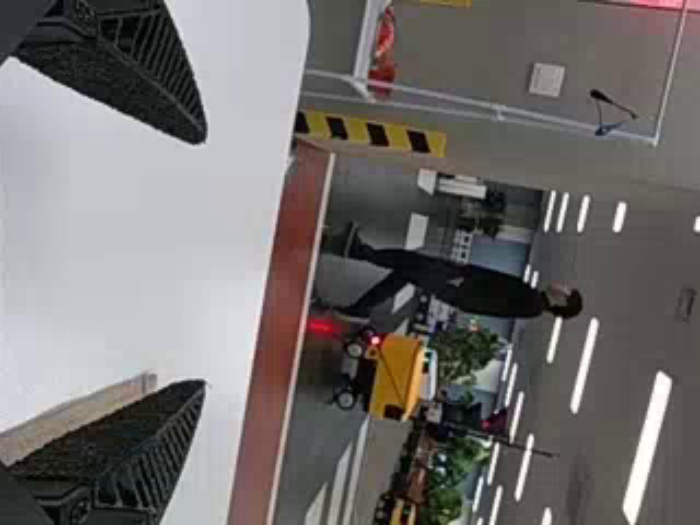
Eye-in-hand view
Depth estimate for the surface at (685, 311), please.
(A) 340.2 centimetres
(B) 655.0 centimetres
A

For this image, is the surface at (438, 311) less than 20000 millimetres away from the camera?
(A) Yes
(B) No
A

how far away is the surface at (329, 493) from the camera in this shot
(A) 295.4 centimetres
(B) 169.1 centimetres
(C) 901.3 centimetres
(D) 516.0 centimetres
D

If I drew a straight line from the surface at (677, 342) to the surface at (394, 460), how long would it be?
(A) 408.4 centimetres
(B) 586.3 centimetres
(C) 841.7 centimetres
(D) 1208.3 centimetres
C

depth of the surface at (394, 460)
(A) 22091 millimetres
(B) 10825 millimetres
B

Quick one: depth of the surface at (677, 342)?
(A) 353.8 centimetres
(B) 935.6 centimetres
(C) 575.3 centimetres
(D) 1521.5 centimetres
A

